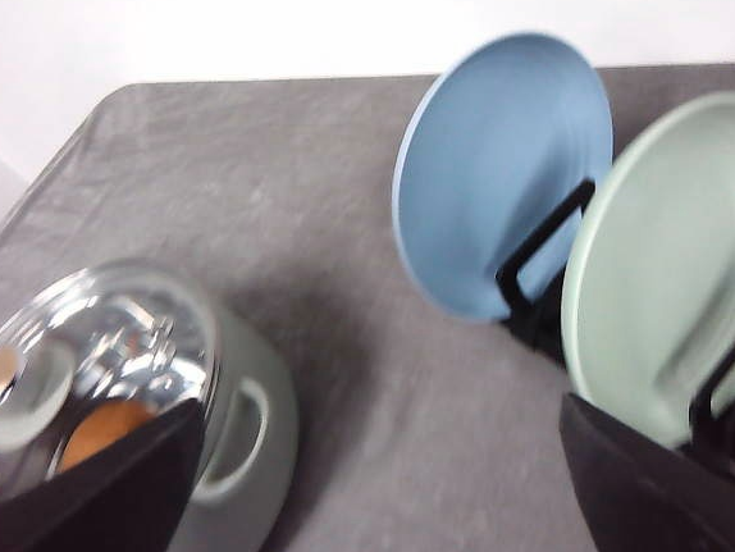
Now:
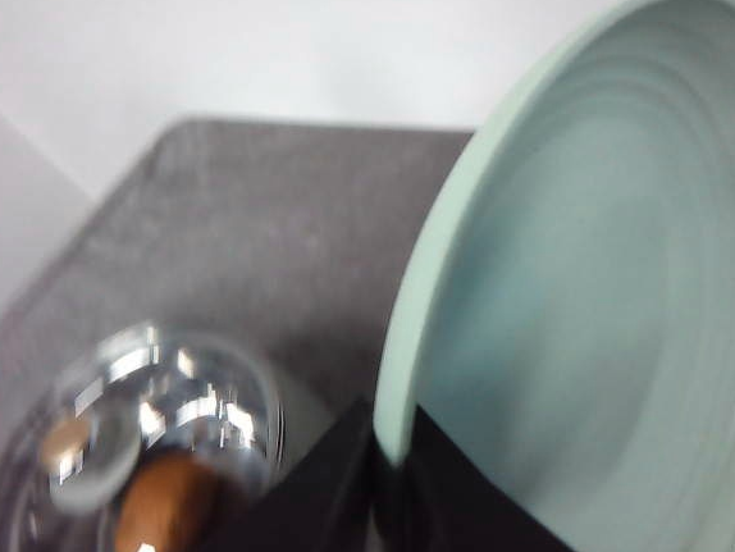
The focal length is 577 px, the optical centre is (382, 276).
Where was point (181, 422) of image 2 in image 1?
[122, 370]
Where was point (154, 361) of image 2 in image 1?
[87, 305]
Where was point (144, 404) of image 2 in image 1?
[81, 352]
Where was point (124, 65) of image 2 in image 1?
[55, 33]
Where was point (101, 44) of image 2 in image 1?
[29, 11]
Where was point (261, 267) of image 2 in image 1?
[204, 223]
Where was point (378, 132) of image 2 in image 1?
[317, 84]
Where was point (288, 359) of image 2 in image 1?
[234, 308]
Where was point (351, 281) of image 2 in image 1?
[295, 228]
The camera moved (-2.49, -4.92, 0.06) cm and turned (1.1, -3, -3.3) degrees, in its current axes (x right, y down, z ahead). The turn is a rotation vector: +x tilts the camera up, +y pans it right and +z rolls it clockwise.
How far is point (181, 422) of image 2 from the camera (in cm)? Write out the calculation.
In image 1: (122, 370)
Lens distortion: small
Corrected for the turn = (122, 370) rotated by (-1.1, 3, 3.3) degrees = (152, 365)
Disparity in y = 365 - 422 = -57 px
Pixels from centre = 365 - 276 = 89 px
Depth = (focal length × move down - pixels from centre × move ahead) / disparity = (577 × (-4.92) - 89 × 0.06) / (-57) = (-2838.84 - 5.34) / (-57) = -2844.18 / (-57) = 49.9 cm
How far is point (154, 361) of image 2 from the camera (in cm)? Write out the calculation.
In image 1: (87, 305)
Lens distortion: small
Corrected for the turn = (87, 305) rotated by (-1.1, 3, 3.3) degrees = (122, 299)
Disparity in y = 299 - 361 = -62 px
Pixels from centre = 299 - 276 = 23 px
Depth = (focal length × move down - pixels from centre × move ahead) / disparity = (577 × (-4.92) - 23 × 0.06) / (-62) = (-2838.84 - 1.38) / (-62) = -2840.22 / (-62) = 45.8 cm
